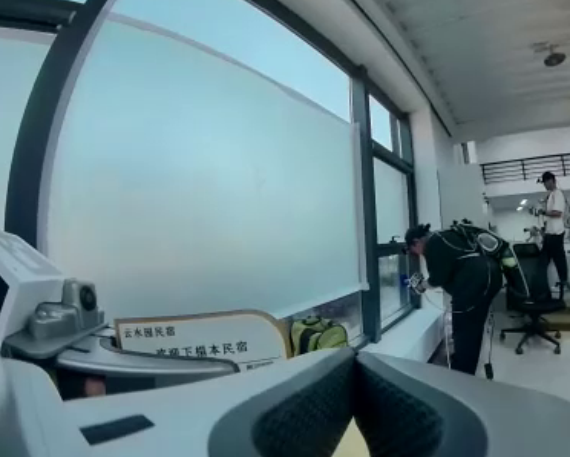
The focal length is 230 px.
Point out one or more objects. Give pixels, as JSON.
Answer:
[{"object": "card stand", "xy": [189, 338]}]

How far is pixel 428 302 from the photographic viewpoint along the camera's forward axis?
198.0 centimetres

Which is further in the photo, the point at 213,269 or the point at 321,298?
the point at 321,298

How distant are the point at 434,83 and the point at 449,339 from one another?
8.987ft

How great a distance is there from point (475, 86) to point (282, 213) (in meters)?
2.68

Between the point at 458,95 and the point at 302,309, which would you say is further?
the point at 458,95

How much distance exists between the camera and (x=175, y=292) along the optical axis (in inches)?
33.72

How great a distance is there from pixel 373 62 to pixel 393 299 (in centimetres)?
210.2

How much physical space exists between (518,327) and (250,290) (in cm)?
253.2

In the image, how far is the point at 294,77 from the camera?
1.34 metres

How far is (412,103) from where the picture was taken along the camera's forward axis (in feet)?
6.67

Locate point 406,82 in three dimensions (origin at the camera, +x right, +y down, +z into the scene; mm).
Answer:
(1025, -1382, 1723)

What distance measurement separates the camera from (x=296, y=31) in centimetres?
131.0

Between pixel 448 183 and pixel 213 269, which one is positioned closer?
pixel 213 269

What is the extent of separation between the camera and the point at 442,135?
233.1cm

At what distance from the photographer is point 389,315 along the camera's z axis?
1.83m

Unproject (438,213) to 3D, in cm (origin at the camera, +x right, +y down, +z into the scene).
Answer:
(148.5, -15.9, 192.0)

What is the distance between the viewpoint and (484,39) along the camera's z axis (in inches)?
46.73
